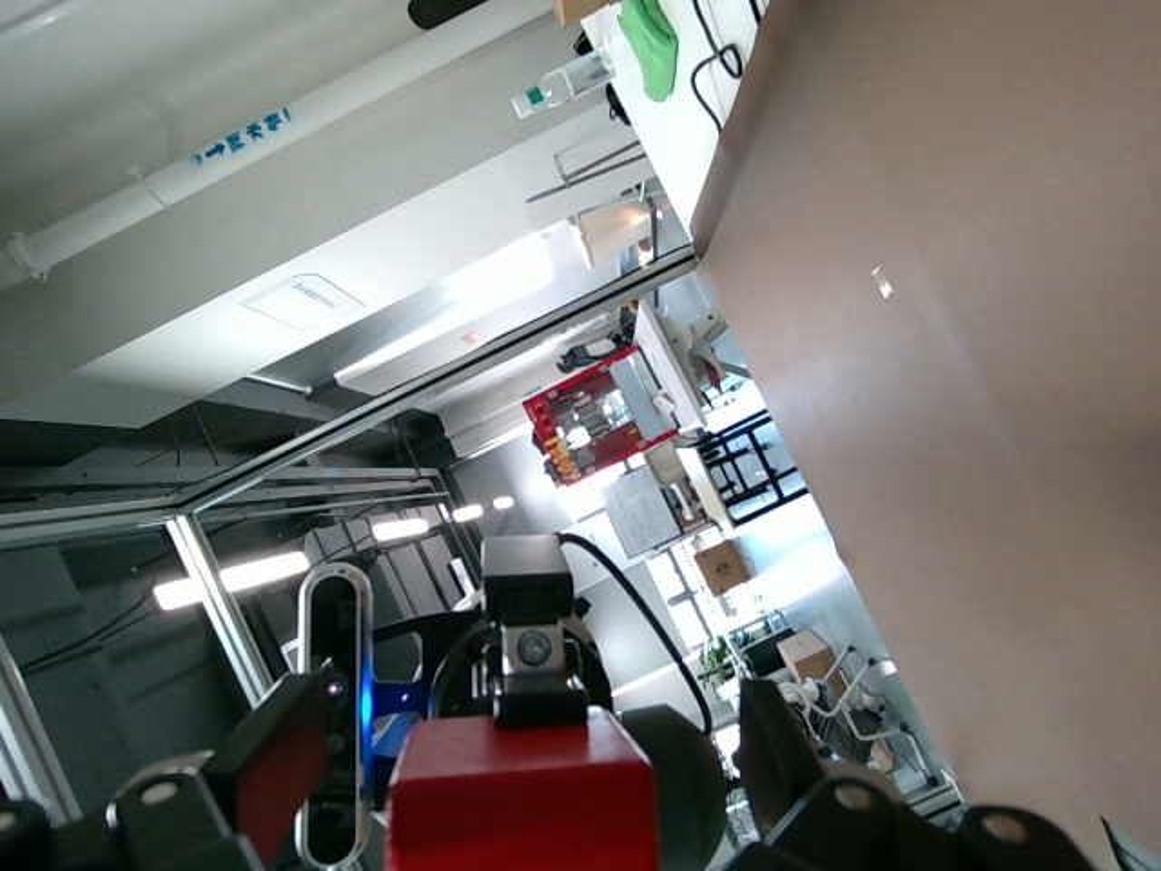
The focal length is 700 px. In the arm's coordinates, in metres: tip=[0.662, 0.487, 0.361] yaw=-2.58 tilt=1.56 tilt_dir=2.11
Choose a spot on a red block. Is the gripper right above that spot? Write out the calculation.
Red block: at (485, 797)
Spot straight below the gripper: (538, 694)
Error right in the image ≈ 0.015 m (measured parallel to the ground, though from here the point appears left of the landing spot)
Error up in the image ≈ 0.005 m (measured parallel to the ground, though from here the point appears below the landing spot)
Image right, in the arm's axes = (cos(yaw), sin(yaw)) = (cos(-2.58), sin(-2.58)) = (-0.846, -0.533)
Image up, in the arm's axes = (-sin(yaw), cos(yaw)) = (0.533, -0.846)
Move = error right * image right + error up * image up = 0.015 * (-0.846, -0.533) + 0.005 * (0.533, -0.846) = (-0.010, -0.012) m
Goal = tip + move = (0.662, 0.487) + (-0.010, -0.012) = (0.652, 0.475) m
Length of the move = sqrt((-0.010)^2 + (-0.012)^2) = 0.016 m
Lined up (within 0.02 m)? 0.016 < 0.02, so yes
